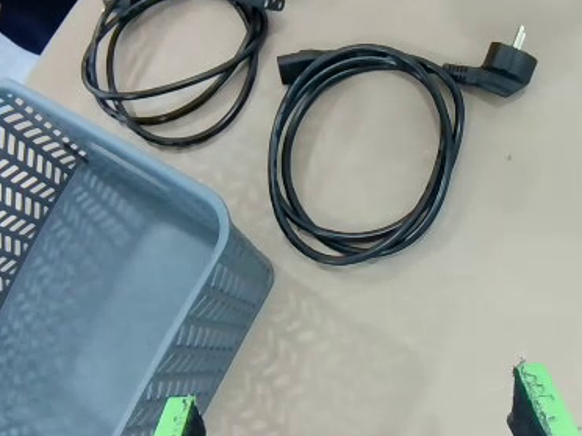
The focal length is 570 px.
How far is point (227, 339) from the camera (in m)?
0.356
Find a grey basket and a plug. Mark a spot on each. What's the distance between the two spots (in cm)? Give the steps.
Grey basket: at (79, 286), depth ≈ 41.3 cm
Plug: at (506, 71), depth ≈ 38.4 cm
Offset across the image ≈ 36.3 cm
Depth offset = 41.3 − 38.4 = 2.9 cm
Total distance = √(offset across the image² + depth offset²) = √(36.3² + 2.9²) = 36.4 cm
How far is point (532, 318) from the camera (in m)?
0.368
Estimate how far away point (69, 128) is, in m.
0.336
